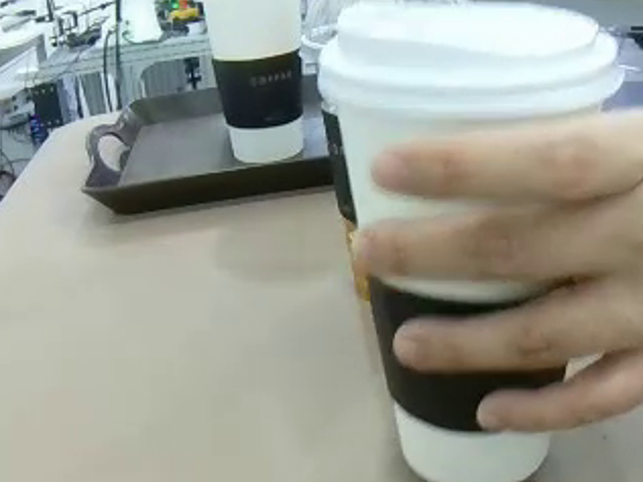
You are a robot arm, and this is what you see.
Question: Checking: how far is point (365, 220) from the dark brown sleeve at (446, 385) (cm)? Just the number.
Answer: 6.0

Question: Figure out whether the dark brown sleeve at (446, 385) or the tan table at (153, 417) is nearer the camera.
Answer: dark brown sleeve

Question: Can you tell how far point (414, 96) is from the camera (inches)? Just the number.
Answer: 7.5

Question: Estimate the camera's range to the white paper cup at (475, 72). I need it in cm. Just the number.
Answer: 18.5

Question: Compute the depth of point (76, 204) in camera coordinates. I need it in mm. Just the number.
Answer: 617

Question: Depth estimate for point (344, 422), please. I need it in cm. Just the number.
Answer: 32.2

